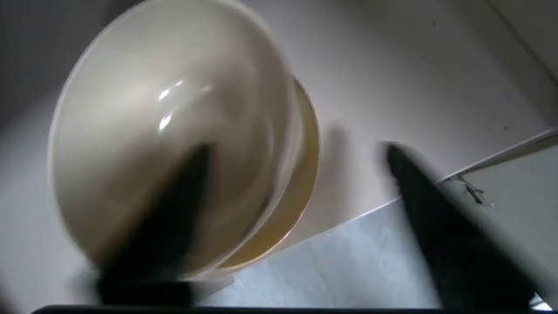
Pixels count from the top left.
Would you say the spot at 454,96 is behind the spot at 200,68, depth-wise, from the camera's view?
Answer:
yes
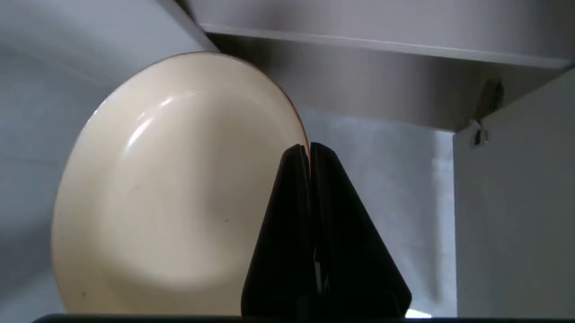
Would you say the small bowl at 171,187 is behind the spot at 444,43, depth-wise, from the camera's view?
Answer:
no
